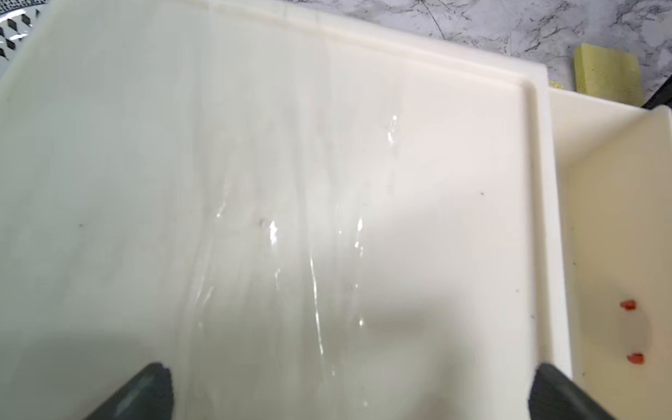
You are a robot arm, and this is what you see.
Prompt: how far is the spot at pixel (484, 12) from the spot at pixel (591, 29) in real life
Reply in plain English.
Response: Around 0.153m.

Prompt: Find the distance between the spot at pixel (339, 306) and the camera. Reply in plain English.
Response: About 0.111m from the camera.

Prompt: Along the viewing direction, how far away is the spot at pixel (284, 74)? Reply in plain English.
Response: It's roughly 0.134m from the lens.

